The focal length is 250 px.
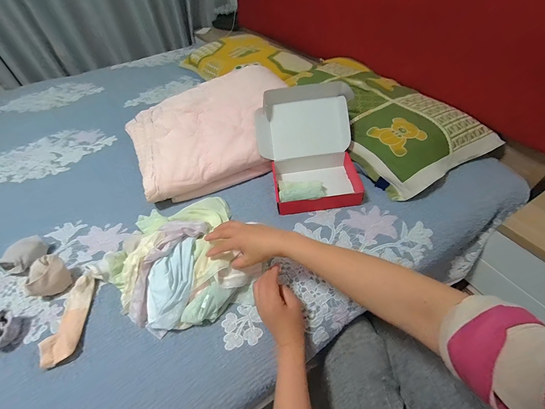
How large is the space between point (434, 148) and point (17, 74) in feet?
6.24

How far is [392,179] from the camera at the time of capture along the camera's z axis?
61.1cm

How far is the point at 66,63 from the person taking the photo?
141.8 cm

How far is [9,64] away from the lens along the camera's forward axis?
1248 mm

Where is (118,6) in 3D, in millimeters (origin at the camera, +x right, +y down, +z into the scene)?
(-852, -1093, 1397)

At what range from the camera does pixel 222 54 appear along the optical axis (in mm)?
1134

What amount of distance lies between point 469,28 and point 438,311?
0.99 metres

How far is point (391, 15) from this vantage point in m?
1.08

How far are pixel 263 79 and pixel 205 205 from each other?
1.626 feet

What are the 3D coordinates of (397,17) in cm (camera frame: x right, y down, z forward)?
(52.7, -78.7, 106.1)

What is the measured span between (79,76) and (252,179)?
1.09m

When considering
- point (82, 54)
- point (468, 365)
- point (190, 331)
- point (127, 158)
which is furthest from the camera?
point (82, 54)

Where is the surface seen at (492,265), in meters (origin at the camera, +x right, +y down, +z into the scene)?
(0.564, 0.156, 0.648)

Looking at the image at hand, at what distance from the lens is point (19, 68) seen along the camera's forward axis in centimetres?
127.6

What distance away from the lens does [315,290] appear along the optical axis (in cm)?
48.0

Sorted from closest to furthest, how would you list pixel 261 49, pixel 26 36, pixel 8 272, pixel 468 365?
pixel 468 365 → pixel 8 272 → pixel 261 49 → pixel 26 36

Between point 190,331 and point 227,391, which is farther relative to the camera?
point 190,331

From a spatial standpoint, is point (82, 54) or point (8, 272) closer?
point (8, 272)

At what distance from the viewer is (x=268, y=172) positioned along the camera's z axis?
0.70 metres

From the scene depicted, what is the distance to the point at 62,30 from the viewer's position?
4.379 feet

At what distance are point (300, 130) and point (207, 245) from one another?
1.314ft

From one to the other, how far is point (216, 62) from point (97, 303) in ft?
3.22

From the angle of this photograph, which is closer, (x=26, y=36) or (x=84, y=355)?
(x=84, y=355)
